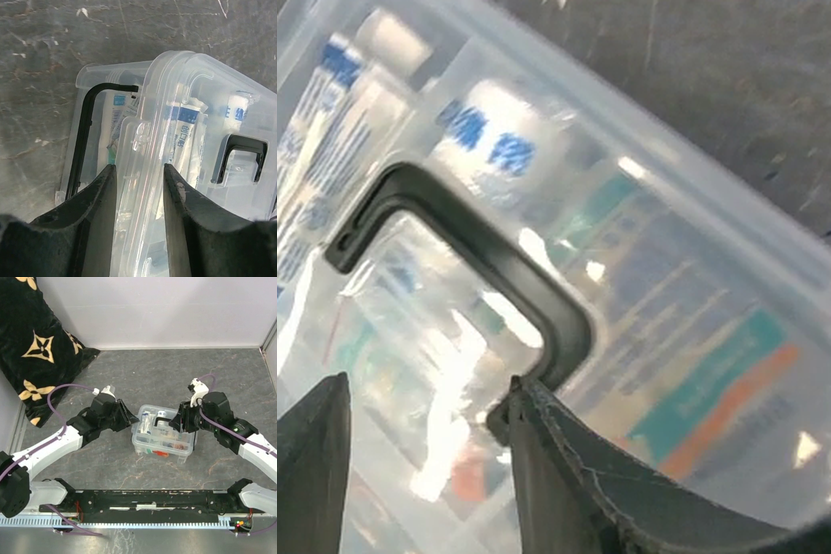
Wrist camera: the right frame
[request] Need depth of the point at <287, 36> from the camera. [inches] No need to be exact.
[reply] 8 inches
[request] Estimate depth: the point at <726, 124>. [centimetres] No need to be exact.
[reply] 30 centimetres
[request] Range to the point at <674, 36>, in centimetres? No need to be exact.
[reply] 31 centimetres
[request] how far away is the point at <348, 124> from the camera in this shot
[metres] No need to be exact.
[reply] 0.21 metres
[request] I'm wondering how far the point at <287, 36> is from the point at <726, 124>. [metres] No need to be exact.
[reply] 0.18 metres
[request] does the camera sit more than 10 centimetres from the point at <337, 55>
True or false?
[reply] True
